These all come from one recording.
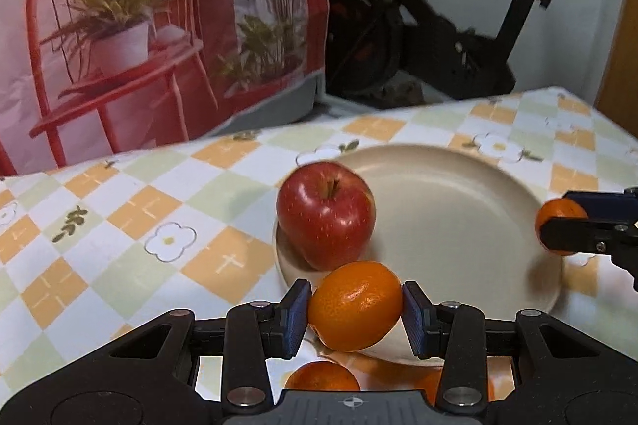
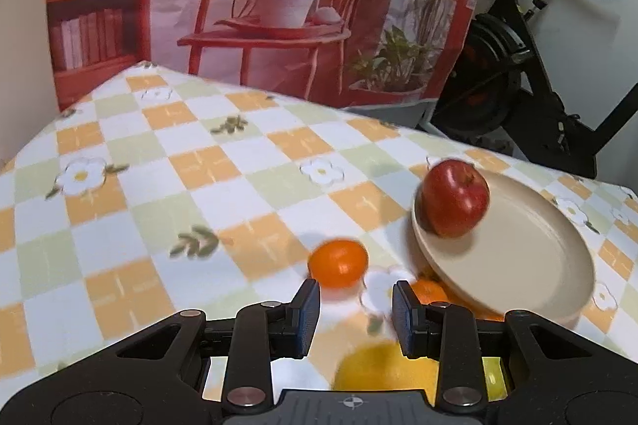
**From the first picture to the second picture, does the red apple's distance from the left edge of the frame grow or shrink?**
grow

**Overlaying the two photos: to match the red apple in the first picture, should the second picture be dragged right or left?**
left

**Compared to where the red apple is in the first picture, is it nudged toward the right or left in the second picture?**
right

